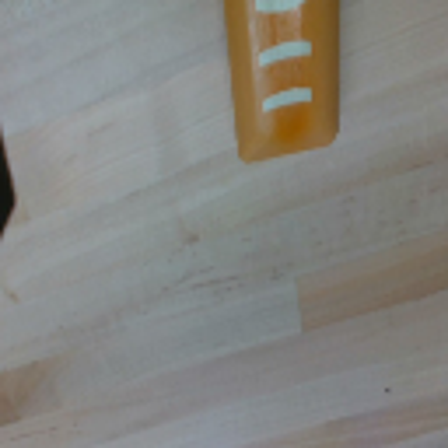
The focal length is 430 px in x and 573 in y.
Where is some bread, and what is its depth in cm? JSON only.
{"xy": [281, 75], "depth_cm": 17.4}
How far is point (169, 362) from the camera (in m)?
0.280
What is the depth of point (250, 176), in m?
0.224
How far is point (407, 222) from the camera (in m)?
0.240
